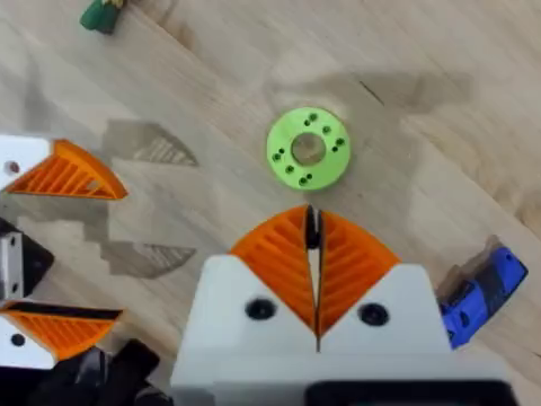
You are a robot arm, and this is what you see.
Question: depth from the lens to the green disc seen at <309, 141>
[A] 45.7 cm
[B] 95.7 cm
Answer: [A] 45.7 cm

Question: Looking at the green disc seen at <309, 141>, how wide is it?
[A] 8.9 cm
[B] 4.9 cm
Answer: [A] 8.9 cm

